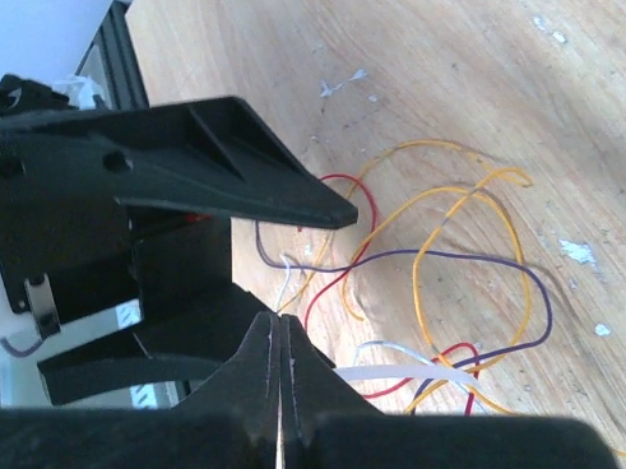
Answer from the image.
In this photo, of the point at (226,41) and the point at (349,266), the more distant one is the point at (226,41).
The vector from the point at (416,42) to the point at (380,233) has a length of 5 inches.
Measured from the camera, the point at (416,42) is 12 inches away.
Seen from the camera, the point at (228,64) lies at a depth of 18 inches.
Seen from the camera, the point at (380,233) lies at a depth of 12 inches.
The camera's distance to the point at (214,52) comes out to 19 inches.
